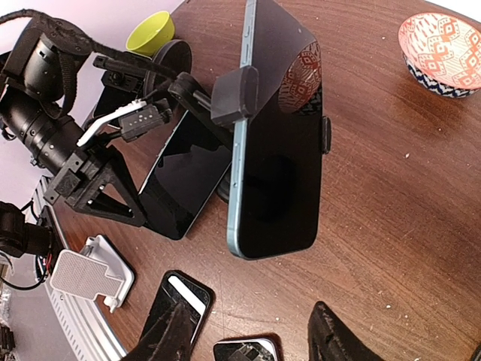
1. With pixel x growing to the right, is the gripper's x-coordinate smaller or larger than the dark phone @ (192, 163)'s in the camera image?
larger
2. Pulling the patterned bowl @ (441, 45) toward the side edge of the photo it's closest to: right or left?
right
3. Imagine wiping the image blank with a sideways stroke beginning at the left border. Does the patterned bowl @ (441, 45) vanish ahead of the centre point?
no
